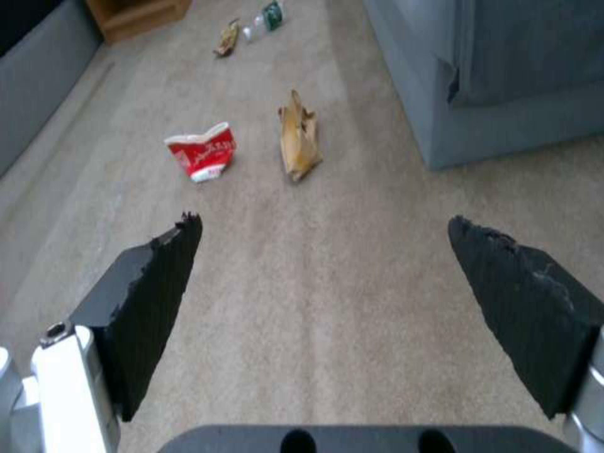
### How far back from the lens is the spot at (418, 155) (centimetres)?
The spot at (418, 155) sits about 61.0cm away.

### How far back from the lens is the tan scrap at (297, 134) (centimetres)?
The tan scrap at (297, 134) sits about 65.1cm away.

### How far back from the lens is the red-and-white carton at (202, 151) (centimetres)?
The red-and-white carton at (202, 151) sits about 71.2cm away.

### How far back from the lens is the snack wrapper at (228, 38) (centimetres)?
The snack wrapper at (228, 38) sits about 117.4cm away.

